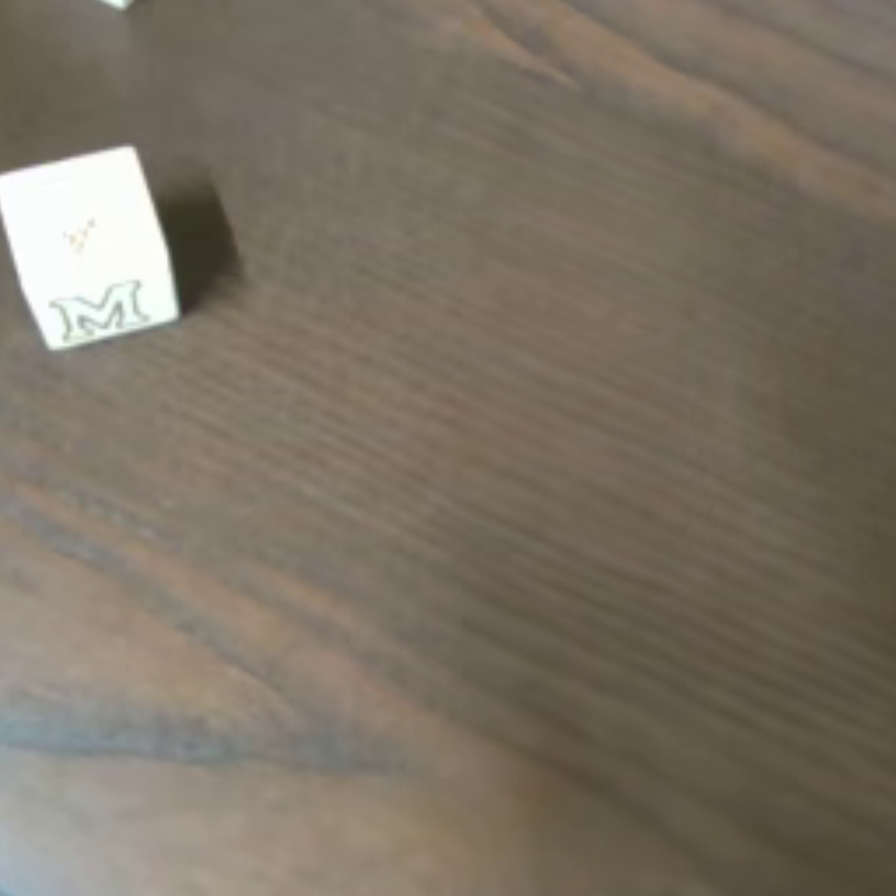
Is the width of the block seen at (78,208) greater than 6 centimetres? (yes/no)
No.
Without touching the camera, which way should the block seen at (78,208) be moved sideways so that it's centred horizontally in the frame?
Right.
